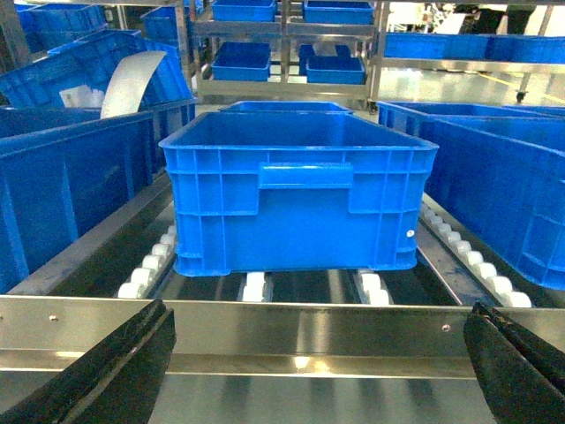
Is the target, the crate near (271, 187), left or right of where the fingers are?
left
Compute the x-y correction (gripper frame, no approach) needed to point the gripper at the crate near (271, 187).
2.7 cm left, 9.3 cm down
